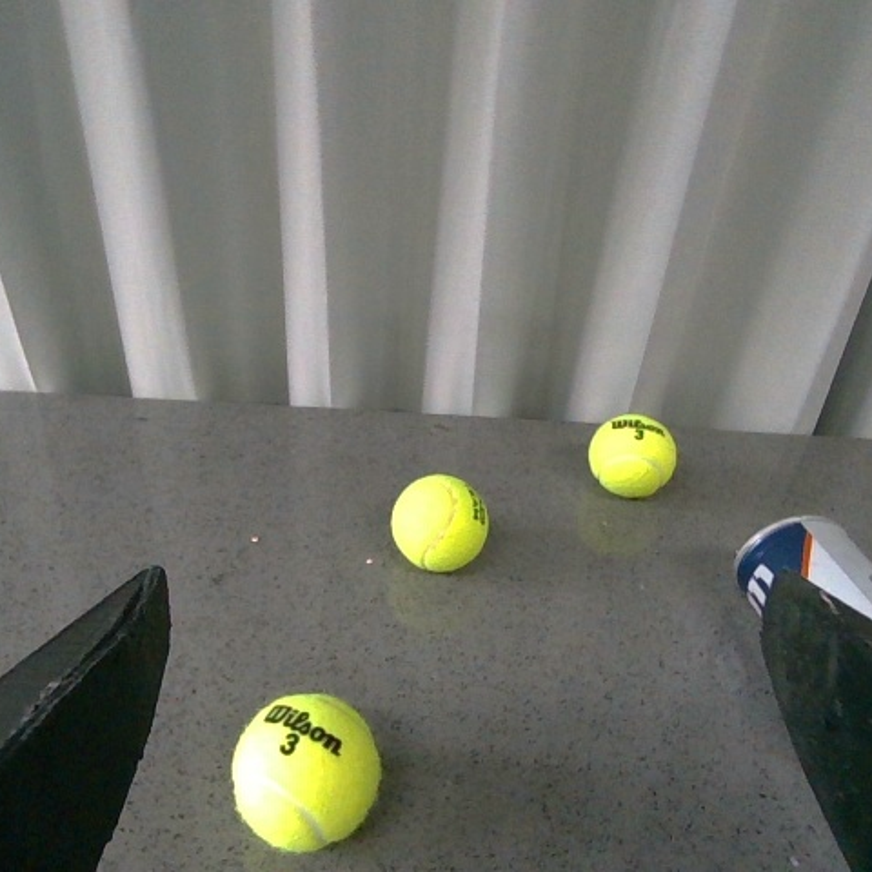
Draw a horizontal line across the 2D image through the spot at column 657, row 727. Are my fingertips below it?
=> No.
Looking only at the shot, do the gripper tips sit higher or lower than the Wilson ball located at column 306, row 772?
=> Higher.
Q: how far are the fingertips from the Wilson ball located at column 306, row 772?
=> 24.4 cm.
